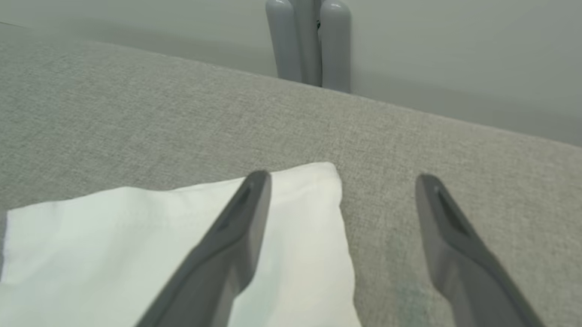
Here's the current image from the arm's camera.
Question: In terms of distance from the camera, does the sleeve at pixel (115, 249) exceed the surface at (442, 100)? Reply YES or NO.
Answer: NO

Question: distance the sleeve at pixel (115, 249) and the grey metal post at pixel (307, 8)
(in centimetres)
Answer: About 40.2 centimetres.

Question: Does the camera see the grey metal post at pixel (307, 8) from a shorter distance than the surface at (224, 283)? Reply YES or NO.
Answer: NO

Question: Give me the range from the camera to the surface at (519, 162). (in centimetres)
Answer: Maybe 18.1 centimetres.

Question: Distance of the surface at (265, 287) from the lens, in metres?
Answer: It's about 0.147 metres away.

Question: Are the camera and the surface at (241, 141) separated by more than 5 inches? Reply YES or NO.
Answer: YES

